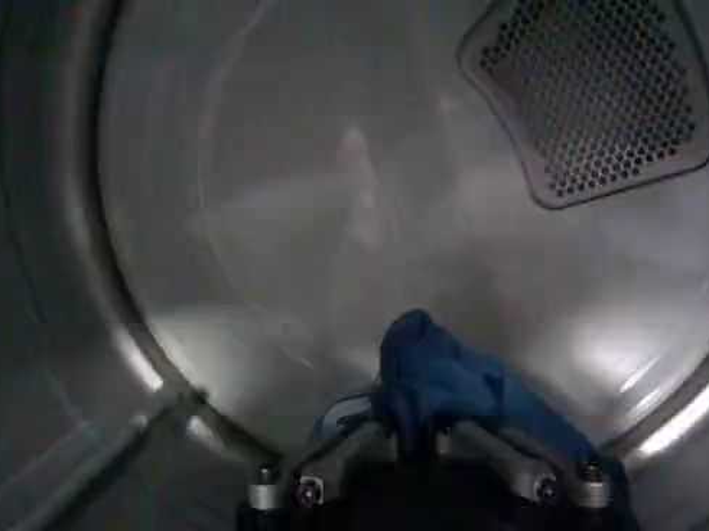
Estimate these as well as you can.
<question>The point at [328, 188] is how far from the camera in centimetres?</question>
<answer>About 46 cm.</answer>
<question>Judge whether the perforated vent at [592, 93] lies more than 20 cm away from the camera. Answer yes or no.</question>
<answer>Yes.</answer>
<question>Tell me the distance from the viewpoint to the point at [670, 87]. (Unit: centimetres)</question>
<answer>About 38 cm.</answer>
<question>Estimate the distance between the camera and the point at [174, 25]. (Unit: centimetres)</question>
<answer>About 41 cm.</answer>
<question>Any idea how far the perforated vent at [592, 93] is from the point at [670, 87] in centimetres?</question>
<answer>About 6 cm.</answer>
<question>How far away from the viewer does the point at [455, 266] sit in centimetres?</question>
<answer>About 46 cm.</answer>
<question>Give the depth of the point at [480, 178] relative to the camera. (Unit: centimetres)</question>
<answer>About 44 cm.</answer>
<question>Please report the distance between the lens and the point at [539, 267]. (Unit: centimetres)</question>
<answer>About 44 cm.</answer>
